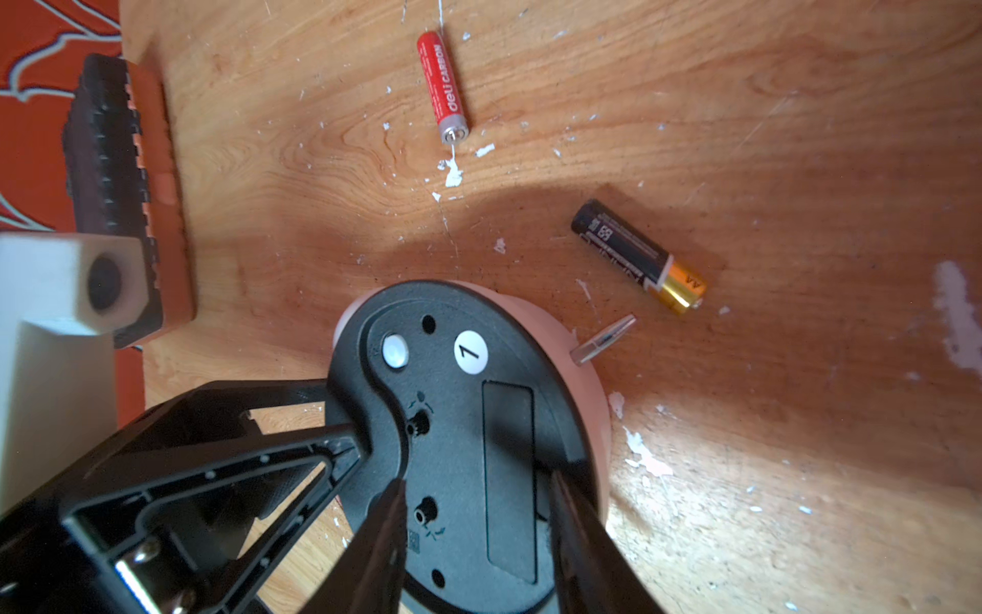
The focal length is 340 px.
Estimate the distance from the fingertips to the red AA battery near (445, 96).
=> 15.3 centimeters
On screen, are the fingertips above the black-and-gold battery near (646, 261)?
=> no
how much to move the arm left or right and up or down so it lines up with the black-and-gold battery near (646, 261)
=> 5.5 centimeters to the right, then 4.7 centimeters up
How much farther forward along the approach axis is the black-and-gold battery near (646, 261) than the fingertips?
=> 4.7 centimeters
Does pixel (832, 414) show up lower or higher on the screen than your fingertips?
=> higher
